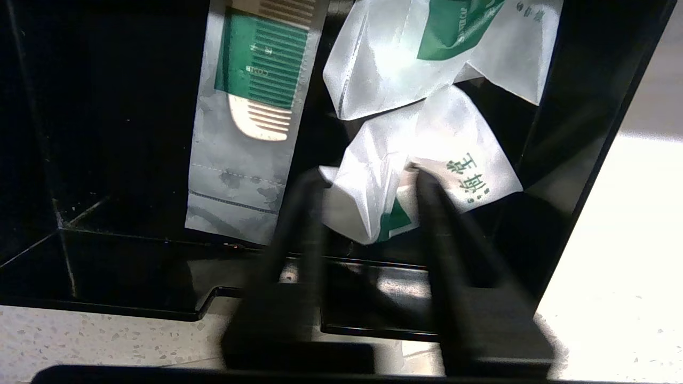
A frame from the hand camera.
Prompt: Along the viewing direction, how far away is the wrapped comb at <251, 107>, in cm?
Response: 13.2 cm

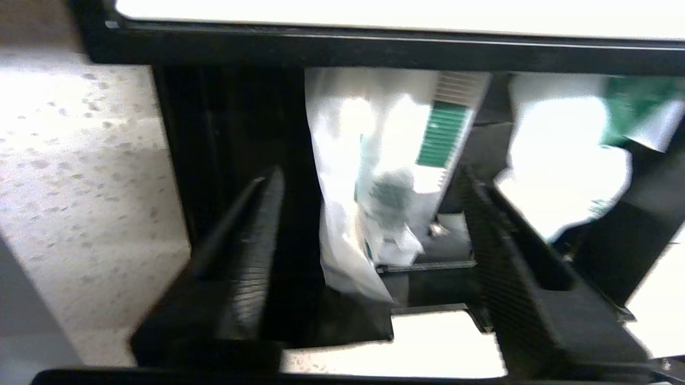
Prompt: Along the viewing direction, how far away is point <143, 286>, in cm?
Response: 19.6 cm

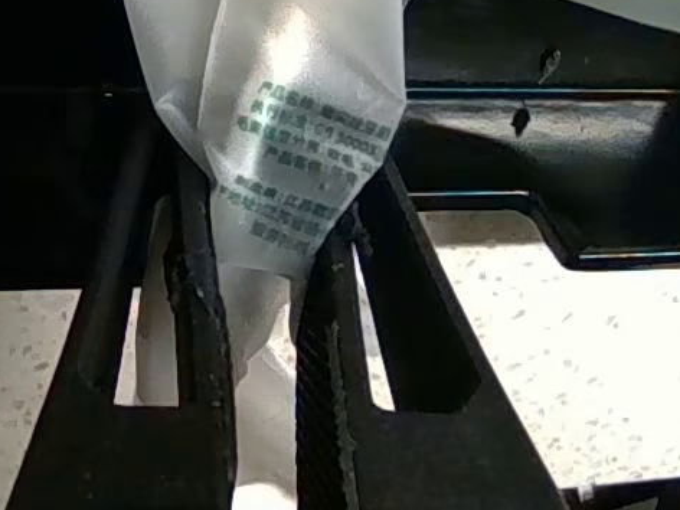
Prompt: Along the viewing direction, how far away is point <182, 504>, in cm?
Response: 7.5 cm

